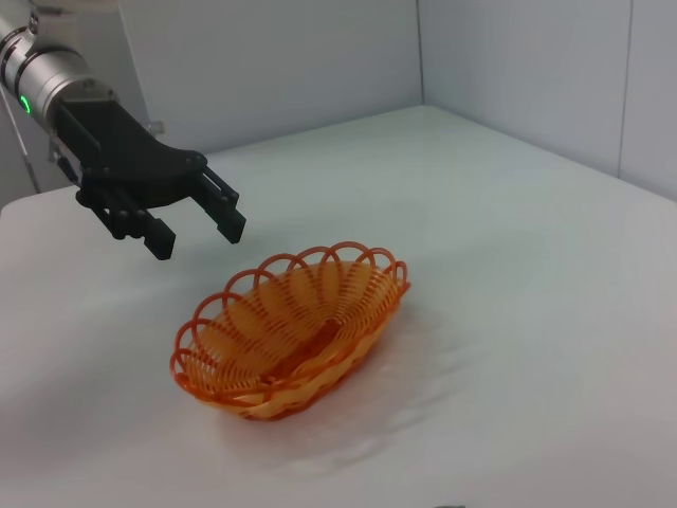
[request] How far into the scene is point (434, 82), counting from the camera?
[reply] 90.5 centimeters.
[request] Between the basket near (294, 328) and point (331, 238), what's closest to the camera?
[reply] The basket near (294, 328).
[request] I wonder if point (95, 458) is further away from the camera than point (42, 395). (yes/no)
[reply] No.
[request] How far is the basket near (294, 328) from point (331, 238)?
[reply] 16.3 centimeters.
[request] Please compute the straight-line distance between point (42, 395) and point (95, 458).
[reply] 8.8 centimeters.
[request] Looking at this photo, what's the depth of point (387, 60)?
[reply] 90.1 centimeters.
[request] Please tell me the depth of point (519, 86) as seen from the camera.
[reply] 73.1 centimeters.
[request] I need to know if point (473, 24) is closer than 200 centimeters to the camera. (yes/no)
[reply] Yes.
